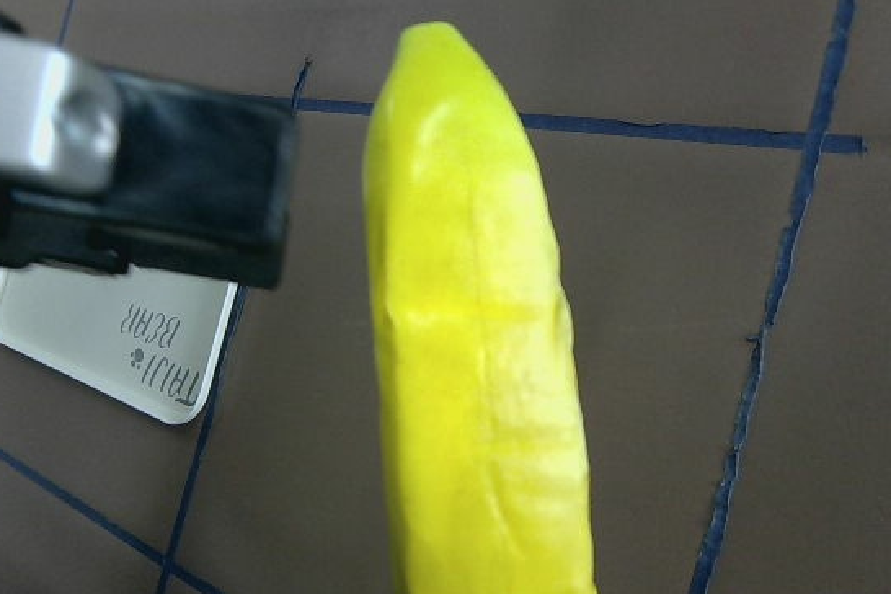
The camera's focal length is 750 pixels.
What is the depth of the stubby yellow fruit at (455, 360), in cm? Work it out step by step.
Physical size ≈ 3.3 cm
Edges: (378, 367), (572, 351)
Size in the image = √((572 − 378)² + (367 − 351)²) = 195 px
Distance = focal length × physical size ÷ size in the image = 750 × 3.3 ÷ 195 = 12.7 cm
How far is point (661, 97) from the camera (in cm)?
46.0
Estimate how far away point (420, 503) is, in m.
0.12
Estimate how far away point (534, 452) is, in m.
0.12
